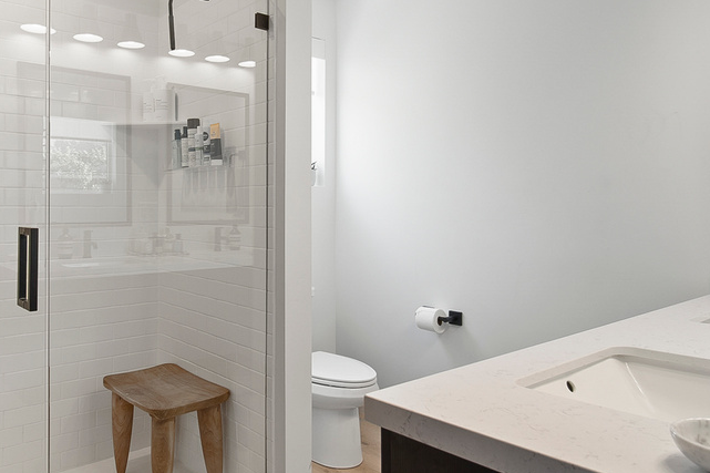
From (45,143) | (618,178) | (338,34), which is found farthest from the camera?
(338,34)

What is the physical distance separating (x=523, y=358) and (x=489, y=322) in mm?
1830

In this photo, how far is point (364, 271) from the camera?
11.8ft

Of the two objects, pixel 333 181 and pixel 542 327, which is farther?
pixel 333 181

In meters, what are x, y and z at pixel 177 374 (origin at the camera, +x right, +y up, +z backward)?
(-0.67, -0.52, -2.09)

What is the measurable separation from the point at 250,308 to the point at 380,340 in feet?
4.92

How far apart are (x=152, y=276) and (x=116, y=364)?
0.34m

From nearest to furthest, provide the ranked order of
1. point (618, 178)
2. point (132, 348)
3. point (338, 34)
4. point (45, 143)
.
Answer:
point (45, 143), point (132, 348), point (618, 178), point (338, 34)

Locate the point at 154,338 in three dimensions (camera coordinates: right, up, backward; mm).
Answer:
(-752, -382, -2071)

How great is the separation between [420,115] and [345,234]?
91 cm

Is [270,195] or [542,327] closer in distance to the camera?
[270,195]

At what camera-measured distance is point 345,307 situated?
3.74m

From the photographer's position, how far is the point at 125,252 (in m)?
1.88

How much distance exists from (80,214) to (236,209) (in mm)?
592

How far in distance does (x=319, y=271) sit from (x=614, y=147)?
1836mm

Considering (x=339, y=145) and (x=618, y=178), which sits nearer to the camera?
(x=618, y=178)

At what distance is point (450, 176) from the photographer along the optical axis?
3.17m

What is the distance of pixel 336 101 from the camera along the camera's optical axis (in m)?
3.74

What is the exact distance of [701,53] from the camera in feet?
7.85

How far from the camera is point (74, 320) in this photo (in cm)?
181

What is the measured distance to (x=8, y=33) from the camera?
1651mm

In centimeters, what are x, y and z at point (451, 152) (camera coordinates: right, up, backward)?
(50, 45, -316)

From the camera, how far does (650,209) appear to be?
2530 millimetres
